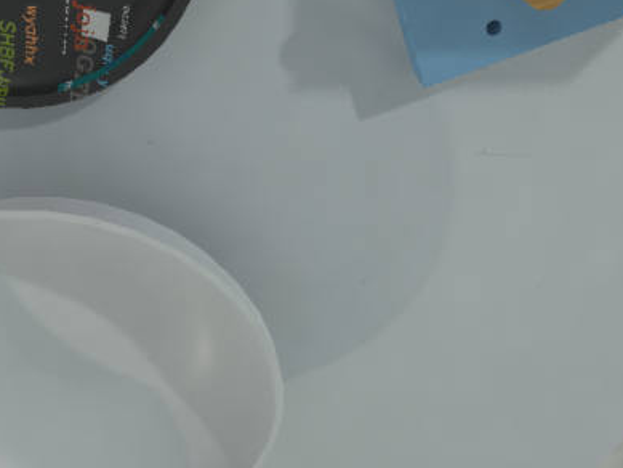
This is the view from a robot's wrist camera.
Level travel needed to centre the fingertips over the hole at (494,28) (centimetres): 8
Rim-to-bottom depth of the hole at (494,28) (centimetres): 1
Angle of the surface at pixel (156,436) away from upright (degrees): 50
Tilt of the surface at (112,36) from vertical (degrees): 61
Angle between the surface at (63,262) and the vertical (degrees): 86
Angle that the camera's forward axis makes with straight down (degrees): 33
